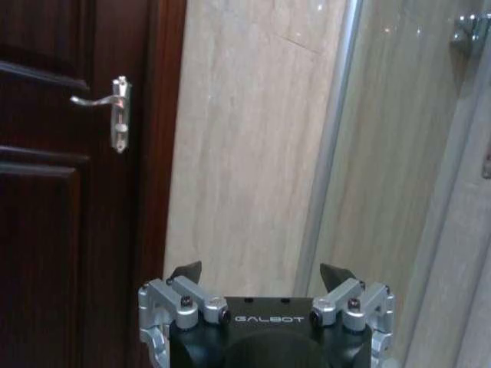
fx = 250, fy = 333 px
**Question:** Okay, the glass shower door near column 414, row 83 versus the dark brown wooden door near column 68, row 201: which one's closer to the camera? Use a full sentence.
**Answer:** Weighing the glass shower door near column 414, row 83 against the dark brown wooden door near column 68, row 201 for camera distance, the nearer is the dark brown wooden door.

